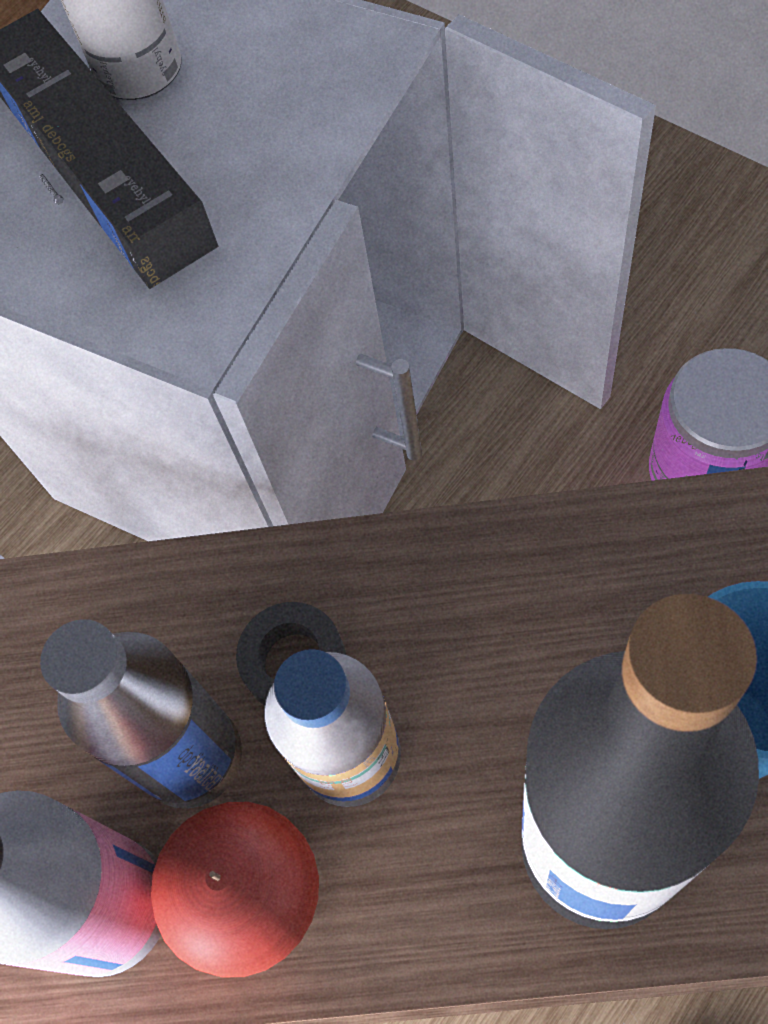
Query: The jar at (x=713, y=416) is less than 160 centimeters from camera, true? Yes or no?
Result: yes
Query: Find which of the spot at pixel (x=504, y=829) and the bottle at (x=141, y=713) lies farther from the camera. Reply in plain English.
Result: Between the spot at pixel (x=504, y=829) and the bottle at (x=141, y=713), the more distant from the lens is the spot at pixel (x=504, y=829).
Query: Is it the case that the spot at pixel (x=481, y=913) lies farther from the camera than the spot at pixel (x=514, y=97)? Yes or no?
Result: no
